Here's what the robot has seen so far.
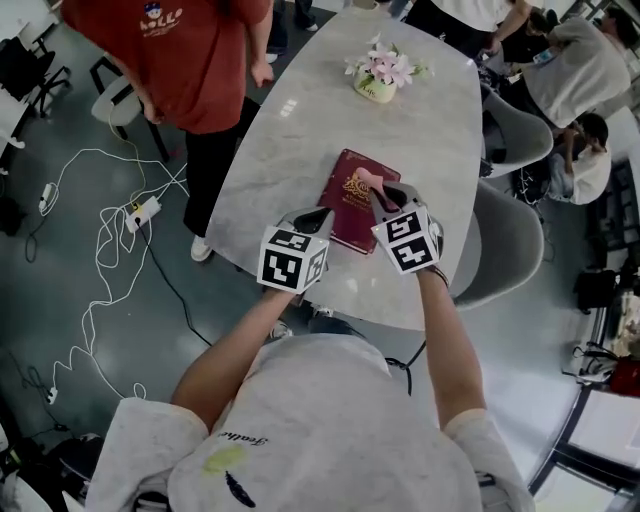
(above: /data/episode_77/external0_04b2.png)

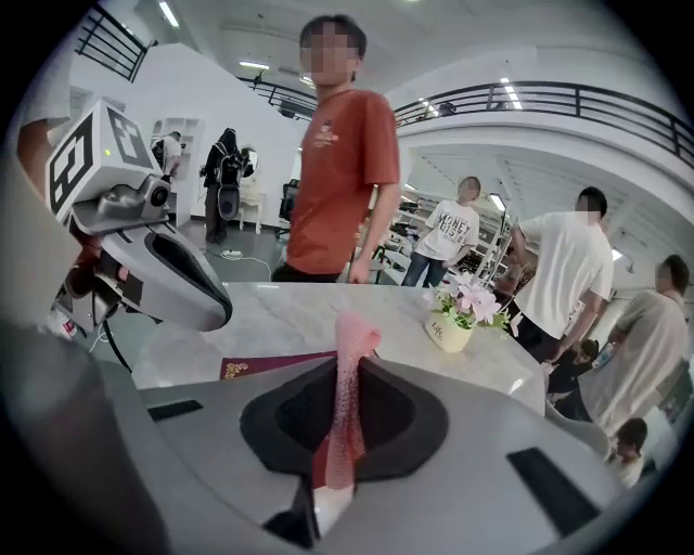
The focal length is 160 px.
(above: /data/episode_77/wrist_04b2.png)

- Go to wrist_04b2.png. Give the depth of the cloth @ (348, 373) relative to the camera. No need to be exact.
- 9cm
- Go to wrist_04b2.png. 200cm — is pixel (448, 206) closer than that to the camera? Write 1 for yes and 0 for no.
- 1
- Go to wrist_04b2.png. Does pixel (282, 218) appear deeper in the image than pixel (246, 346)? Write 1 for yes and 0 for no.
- 1
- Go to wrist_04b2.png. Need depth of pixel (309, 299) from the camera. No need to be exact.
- 40cm
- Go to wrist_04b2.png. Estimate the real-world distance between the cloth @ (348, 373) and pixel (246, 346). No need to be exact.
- 23cm
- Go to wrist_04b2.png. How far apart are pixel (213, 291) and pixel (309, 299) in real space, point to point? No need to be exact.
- 30cm
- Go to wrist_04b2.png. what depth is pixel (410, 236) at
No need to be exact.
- 261cm
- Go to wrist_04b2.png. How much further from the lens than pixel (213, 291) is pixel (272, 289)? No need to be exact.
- 28cm
